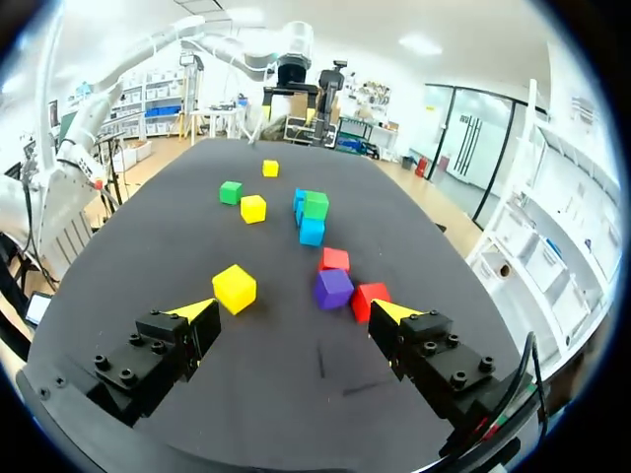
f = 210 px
Figure out the depth difference between the spot at (379, 154) and the closer spot at (429, 303) 416.6 cm.
Now find how far the spot at (352, 316) is from the spot at (457, 239). 265.3 cm.
Which is at less depth: the spot at (352, 316) or the spot at (291, 168)? The spot at (352, 316).
Estimate how far the spot at (137, 159) lies from the spot at (429, 303) in the physical scene. 354.2 cm.
In terms of depth, which comes first from the camera: the spot at (215, 262) or the spot at (137, 159)? The spot at (215, 262).
Work out how far the spot at (457, 239) is from the camera's viewpoint. 206.4 cm.
